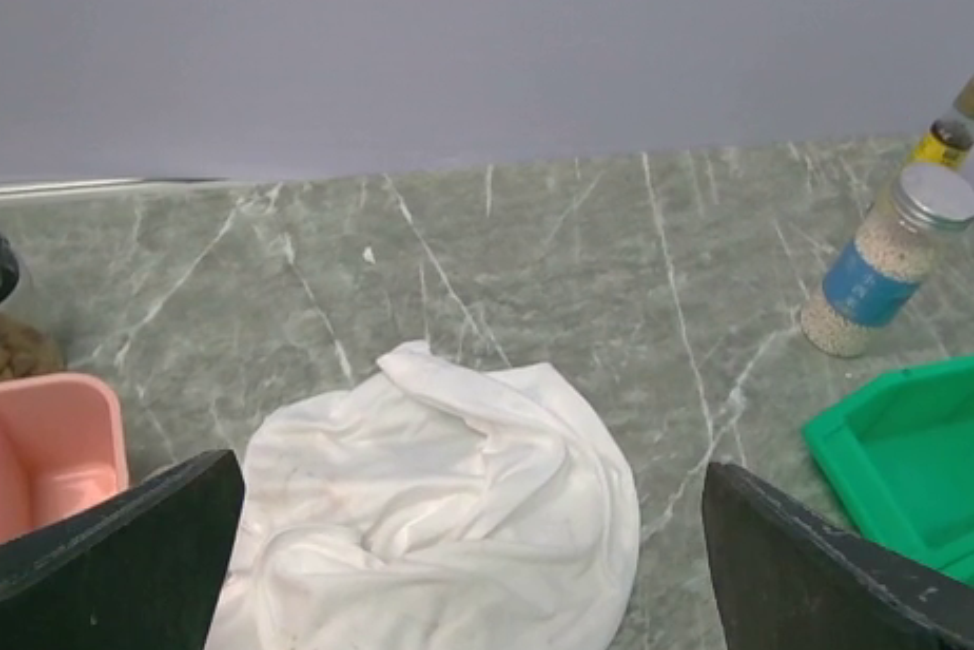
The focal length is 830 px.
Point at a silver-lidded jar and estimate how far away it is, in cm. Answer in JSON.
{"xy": [924, 205], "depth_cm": 53.2}
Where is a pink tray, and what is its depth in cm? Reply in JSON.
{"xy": [57, 452], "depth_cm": 46.8}
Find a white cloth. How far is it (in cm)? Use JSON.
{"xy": [433, 568], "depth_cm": 45.6}
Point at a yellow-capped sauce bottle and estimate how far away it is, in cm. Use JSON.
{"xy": [949, 142], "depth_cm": 66.5}
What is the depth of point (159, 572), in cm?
11.5
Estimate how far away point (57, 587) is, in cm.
8.9
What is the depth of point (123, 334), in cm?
55.1
